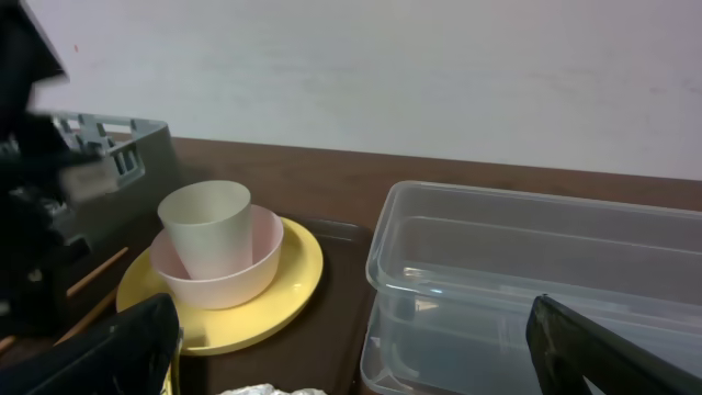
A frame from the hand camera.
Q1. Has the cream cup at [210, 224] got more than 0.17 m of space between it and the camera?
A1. Yes

